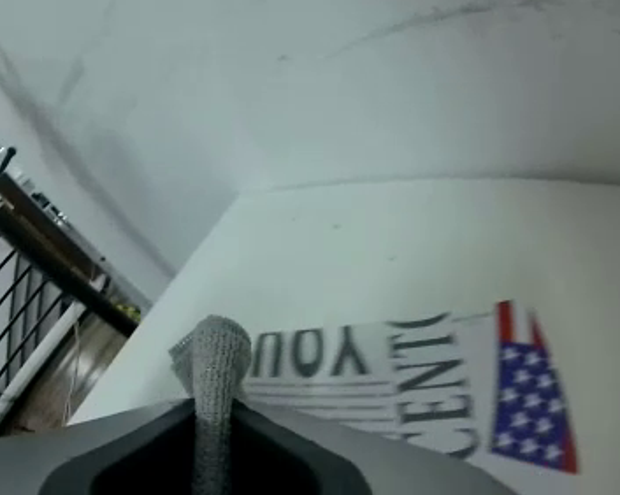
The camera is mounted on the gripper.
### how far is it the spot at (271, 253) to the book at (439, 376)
Approx. 0.177 metres

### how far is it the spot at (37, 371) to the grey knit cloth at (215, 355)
Approx. 2.486 metres

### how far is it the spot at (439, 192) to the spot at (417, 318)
Approx. 0.149 metres

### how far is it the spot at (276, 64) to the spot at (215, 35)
Approx. 0.066 metres

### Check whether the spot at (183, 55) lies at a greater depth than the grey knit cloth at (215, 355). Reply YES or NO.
YES

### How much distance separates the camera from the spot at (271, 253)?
Approx. 0.251 metres

